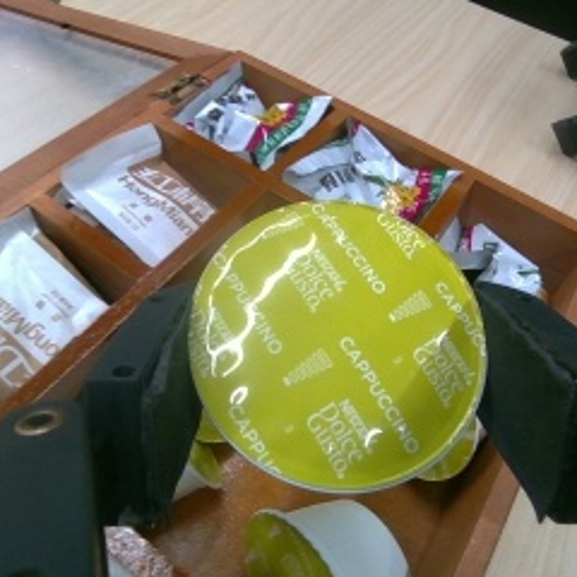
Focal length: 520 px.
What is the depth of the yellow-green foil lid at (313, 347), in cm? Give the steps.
Physical size ≈ 5.0 cm
Edge pixels: (191, 347), (484, 347)
Size in pixels = 484 − 191 = 293 px
Depth = focal length × physical size / size in pixels = 520 × 5.0 / 293 = 8.9 cm
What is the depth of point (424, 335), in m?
0.089
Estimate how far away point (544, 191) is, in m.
0.304
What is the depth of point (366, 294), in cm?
9.1
